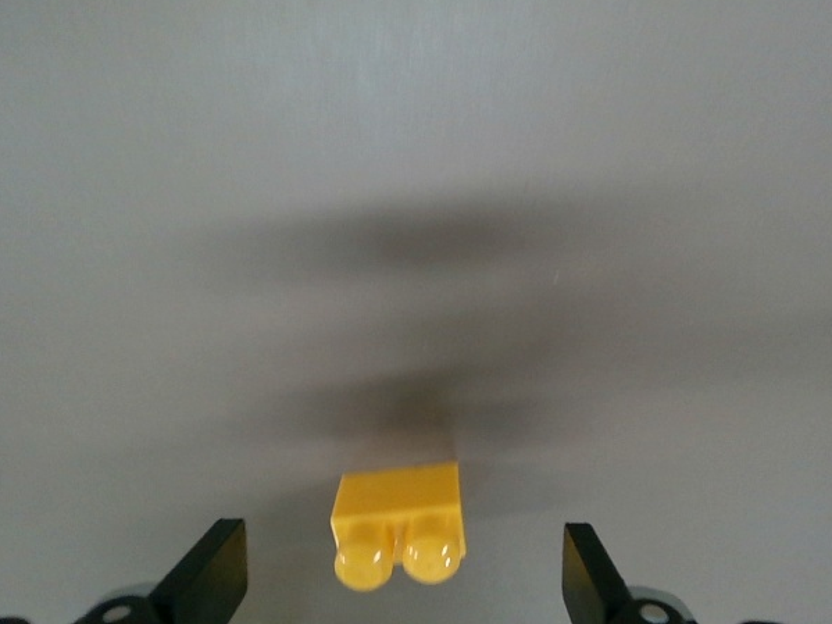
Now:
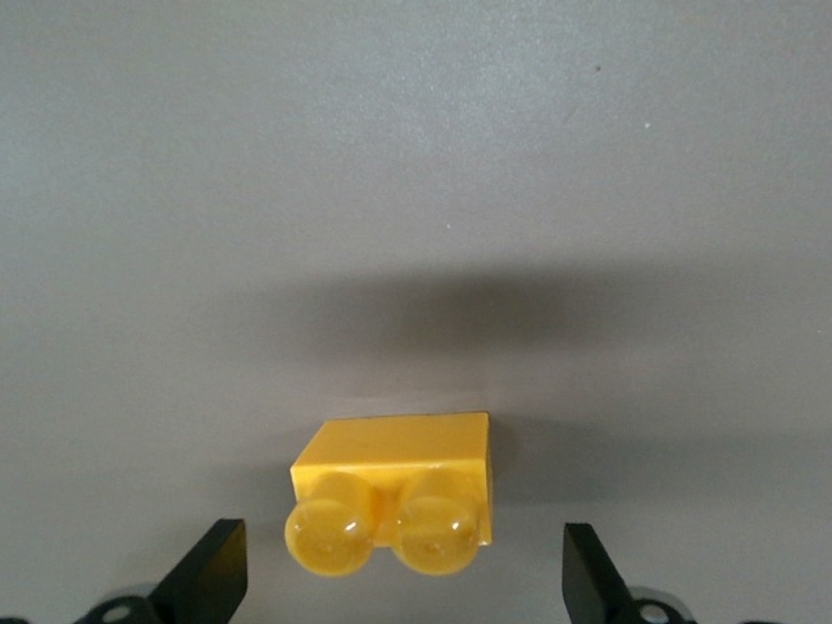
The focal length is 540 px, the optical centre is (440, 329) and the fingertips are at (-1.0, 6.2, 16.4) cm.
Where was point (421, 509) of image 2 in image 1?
[422, 541]
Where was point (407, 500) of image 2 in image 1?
[411, 537]
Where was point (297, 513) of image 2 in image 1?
[342, 552]
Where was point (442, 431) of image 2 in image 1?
[427, 482]
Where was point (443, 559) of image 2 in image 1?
[439, 570]
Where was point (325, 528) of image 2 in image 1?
[362, 560]
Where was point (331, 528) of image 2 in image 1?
[365, 560]
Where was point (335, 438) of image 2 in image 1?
[354, 491]
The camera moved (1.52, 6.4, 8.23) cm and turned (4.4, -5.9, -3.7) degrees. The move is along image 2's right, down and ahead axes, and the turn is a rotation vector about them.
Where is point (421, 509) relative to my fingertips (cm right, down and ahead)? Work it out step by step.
In image 1: (422, 541)
Lens distortion: small
Without the rotation = (422, 541) rotated by (-4.4, 5.9, 3.7) degrees = (462, 591)
Parallax in y = 591 - 509 = 82 px
Pixels from centre = 591 - 329 = 262 px
Depth = (focal length × move down - pixels from centre × move ahead) / parallax = (540 × 6.4 - 262 × 8.23) / 82 = (3456 - 2156.26) / 82 = 1299.74 / 82 = 15.9 cm
Right of the camera = (x - centre x) × depth / focal length = (421 - 440) × 15.9 / 540 = -0.6 cm
Down from the camera = (y - centre y) × depth / focal length = (509 - 329) × 15.9 / 540 = 5.3 cm
Offset = (right, down, depth) - fingertips = (-0.6, 5.3, 15.9) - (-1.0, 6.2, 16.4) = (0.4, -0.9, -0.5) cm
Between the fingers? yes
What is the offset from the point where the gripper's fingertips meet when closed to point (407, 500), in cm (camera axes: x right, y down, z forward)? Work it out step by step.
In image 1: (411, 537)
Lens distortion: small
Without the rotation = (411, 537) rotated by (-4.4, 5.9, 3.7) degrees = (451, 585)
Parallax in y = 585 - 500 = 85 px
Pixels from centre = 585 - 329 = 256 px
Depth = (focal length × move down - pixels from centre × move ahead) / parallax = (540 × 6.4 - 256 × 8.23) / 85 = (3456 - 2106.88) / 85 = 1349.12 / 85 = 15.9 cm
Right of the camera = (x - centre x) × depth / focal length = (407 - 440) × 15.9 / 540 = -1.0 cm
Down from the camera = (y - centre y) × depth / focal length = (500 - 329) × 15.9 / 540 = 5.0 cm
Offset = (right, down, depth) - fingertips = (-1.0, 5.0, 15.9) - (-1.0, 6.2, 16.4) = (0.0, -1.2, -0.5) cm
Between the fingers? maybe
